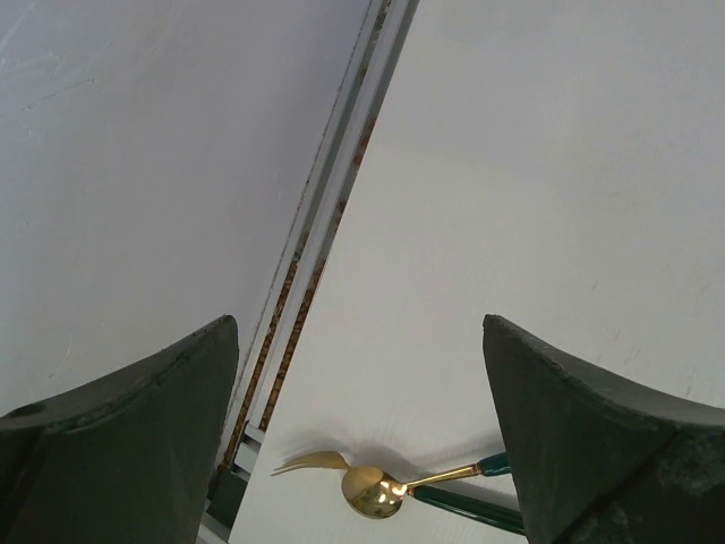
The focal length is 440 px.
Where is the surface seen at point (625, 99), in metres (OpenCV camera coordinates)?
(0.162, -0.108, 0.272)

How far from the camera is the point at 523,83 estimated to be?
29.5cm

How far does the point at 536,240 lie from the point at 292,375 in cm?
21.0

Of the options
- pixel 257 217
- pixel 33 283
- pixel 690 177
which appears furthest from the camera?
pixel 257 217

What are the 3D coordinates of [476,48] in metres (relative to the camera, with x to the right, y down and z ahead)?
(0.078, -0.158, 0.309)

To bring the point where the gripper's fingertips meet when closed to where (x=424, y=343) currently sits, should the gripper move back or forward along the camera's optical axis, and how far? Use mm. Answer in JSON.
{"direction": "forward", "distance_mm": 164}

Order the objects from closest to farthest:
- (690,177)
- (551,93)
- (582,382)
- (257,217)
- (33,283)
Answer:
1. (582,382)
2. (33,283)
3. (690,177)
4. (551,93)
5. (257,217)

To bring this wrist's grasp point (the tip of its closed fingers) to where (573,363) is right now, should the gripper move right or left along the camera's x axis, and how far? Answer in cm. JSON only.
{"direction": "right", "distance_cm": 5.0}

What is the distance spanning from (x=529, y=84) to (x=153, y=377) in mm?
294

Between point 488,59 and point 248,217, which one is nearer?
point 488,59

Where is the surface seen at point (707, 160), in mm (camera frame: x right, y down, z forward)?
(199, -66, 255)

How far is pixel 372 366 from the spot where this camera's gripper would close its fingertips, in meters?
0.186

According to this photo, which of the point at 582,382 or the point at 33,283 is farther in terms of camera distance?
the point at 33,283

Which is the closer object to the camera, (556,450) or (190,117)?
(556,450)

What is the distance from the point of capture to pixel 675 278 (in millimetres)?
258

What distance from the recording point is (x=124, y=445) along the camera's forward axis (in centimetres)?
7.8

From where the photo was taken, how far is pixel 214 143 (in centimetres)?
29.1

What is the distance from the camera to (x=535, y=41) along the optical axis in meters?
0.294

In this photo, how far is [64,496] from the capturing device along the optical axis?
0.209ft

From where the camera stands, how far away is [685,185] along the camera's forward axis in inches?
10.15

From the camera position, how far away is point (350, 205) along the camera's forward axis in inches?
13.45

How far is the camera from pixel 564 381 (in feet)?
0.296

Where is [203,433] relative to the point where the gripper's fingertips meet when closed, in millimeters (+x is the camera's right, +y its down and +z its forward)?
(-41, 24, -33)

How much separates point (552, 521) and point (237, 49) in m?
0.295

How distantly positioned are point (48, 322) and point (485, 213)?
271 millimetres

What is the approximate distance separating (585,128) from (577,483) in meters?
0.256
